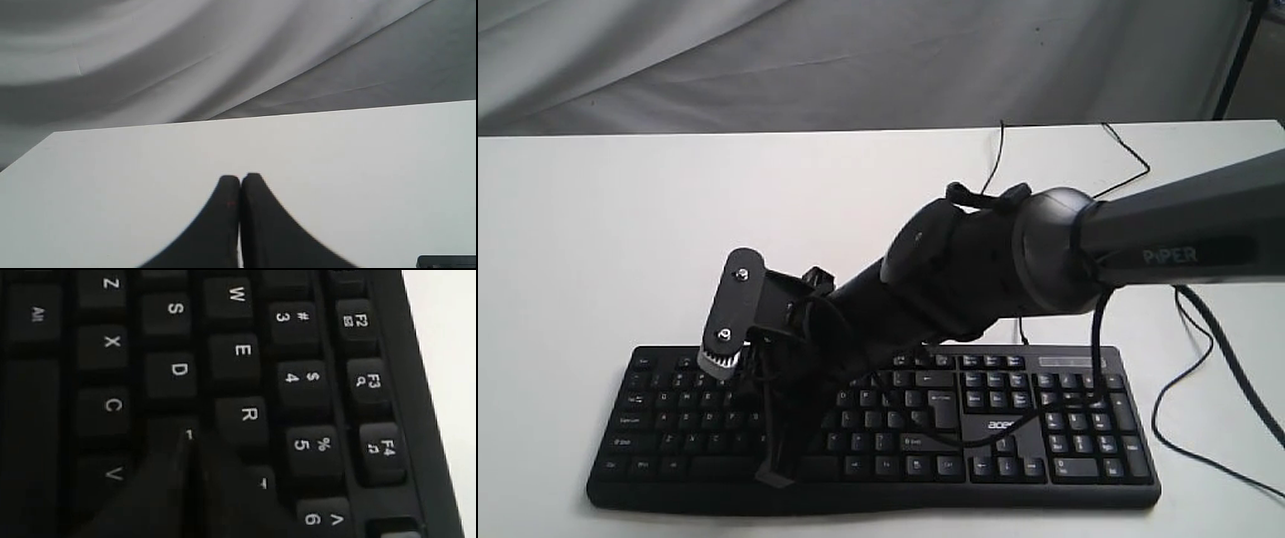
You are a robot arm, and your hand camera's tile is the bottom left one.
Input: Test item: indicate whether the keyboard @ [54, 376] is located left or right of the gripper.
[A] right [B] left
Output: B
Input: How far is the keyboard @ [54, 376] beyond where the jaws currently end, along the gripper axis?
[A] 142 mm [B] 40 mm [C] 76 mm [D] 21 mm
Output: B
